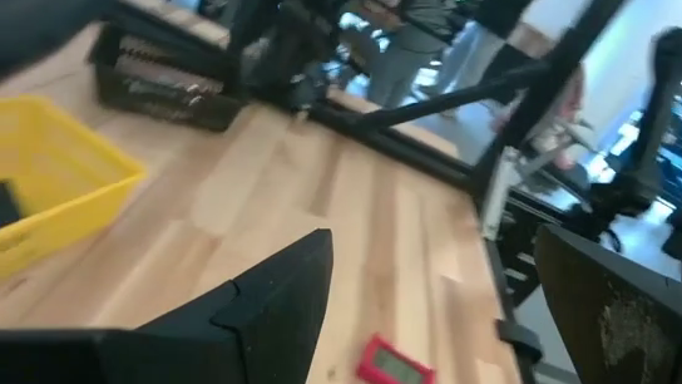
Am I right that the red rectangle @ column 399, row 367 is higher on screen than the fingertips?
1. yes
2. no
2. no

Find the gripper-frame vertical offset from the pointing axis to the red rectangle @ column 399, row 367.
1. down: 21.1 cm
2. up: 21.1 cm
1. down: 21.1 cm

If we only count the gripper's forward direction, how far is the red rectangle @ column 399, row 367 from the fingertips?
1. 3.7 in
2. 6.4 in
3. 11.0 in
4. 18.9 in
2. 6.4 in

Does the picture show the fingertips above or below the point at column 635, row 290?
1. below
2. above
2. above

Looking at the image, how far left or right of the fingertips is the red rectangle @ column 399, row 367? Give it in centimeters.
Left: 1.4 cm

